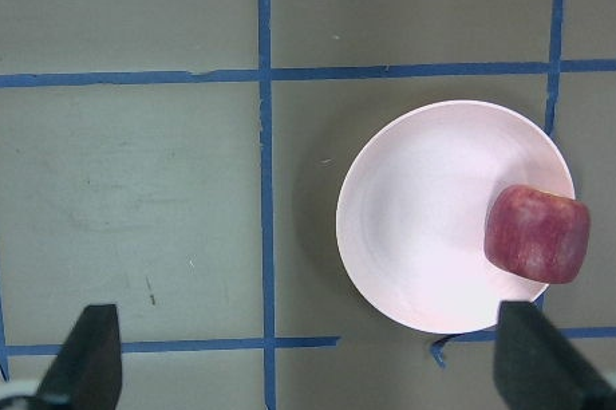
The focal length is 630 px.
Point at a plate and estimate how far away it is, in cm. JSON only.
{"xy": [421, 188], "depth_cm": 53.2}
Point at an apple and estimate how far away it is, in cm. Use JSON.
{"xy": [537, 229], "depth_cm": 47.0}
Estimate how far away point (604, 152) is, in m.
0.534
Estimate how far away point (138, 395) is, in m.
0.569
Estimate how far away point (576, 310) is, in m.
0.562
